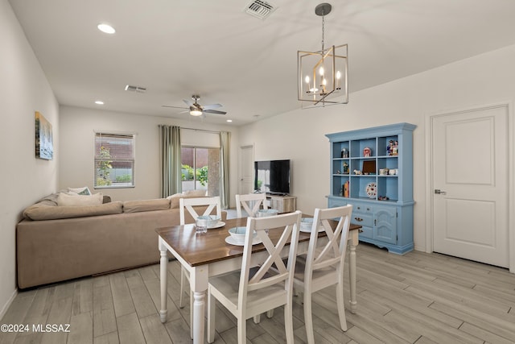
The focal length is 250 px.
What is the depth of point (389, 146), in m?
4.020
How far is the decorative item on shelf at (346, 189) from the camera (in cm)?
456.6
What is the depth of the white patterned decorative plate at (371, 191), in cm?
432.8
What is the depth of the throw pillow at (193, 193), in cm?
368.5
